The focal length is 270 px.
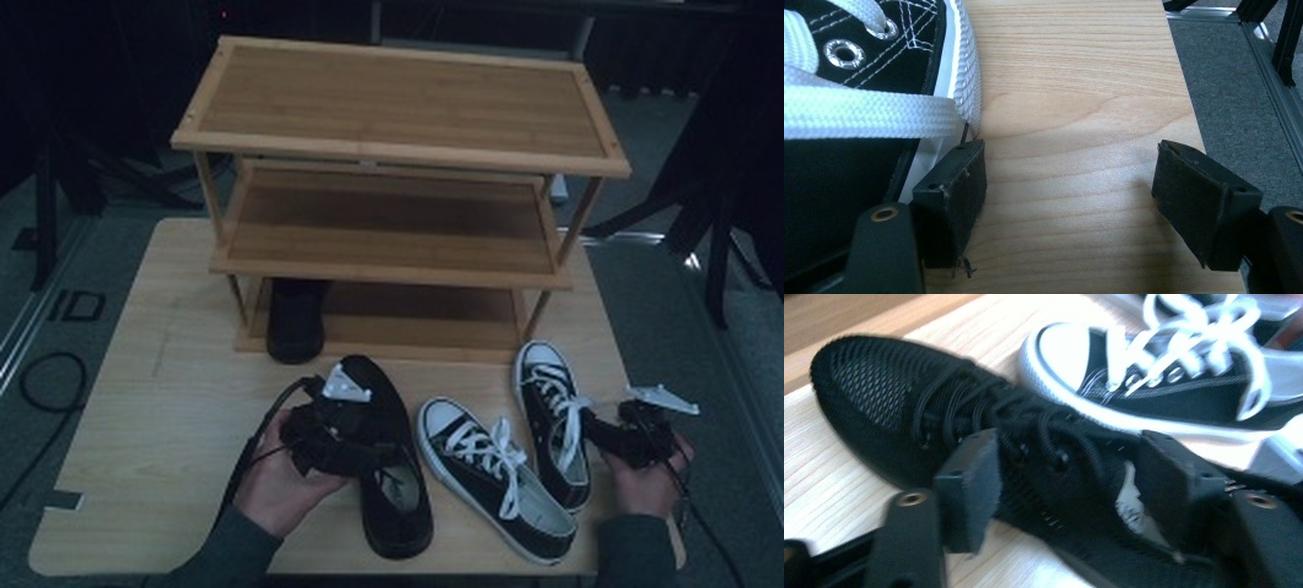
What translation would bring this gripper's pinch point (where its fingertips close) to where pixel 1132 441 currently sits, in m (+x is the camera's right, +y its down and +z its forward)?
(0.026, -0.007, -0.007)

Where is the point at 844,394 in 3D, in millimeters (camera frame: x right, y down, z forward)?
(-114, -27, 151)

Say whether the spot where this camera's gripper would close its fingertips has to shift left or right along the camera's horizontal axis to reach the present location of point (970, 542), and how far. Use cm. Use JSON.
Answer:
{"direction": "left", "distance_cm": 3.0}

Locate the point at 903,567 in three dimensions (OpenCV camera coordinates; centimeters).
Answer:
(-2.6, 2.3, 4.9)

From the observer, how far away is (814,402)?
19.5 cm

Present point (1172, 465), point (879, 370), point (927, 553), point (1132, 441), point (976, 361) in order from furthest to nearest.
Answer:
point (976, 361) → point (879, 370) → point (1132, 441) → point (1172, 465) → point (927, 553)

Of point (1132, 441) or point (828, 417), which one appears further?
point (828, 417)

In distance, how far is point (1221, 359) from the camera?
19.3 centimetres

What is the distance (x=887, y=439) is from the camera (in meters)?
0.151

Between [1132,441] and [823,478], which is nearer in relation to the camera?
[1132,441]

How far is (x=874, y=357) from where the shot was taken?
159mm

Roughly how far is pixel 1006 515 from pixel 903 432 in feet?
0.232

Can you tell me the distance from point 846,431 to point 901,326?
119 millimetres

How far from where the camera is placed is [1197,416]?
0.709 ft

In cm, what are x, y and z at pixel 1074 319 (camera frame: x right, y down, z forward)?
(3.2, -12.7, 27.6)

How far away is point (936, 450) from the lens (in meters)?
0.139

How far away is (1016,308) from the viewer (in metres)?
0.266

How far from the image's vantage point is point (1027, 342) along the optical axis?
20.3 centimetres

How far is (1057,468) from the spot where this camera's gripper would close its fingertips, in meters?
0.006

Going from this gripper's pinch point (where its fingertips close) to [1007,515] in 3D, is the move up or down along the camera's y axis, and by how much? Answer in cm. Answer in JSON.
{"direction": "down", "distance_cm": 3.2}

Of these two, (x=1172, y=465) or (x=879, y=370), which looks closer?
(x=1172, y=465)

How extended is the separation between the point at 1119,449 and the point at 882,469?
0.458 ft

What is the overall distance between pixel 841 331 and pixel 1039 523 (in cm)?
22.5

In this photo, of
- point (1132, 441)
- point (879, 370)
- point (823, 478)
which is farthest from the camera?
point (823, 478)

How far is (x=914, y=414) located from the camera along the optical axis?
0.137 m

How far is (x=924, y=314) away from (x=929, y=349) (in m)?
0.096
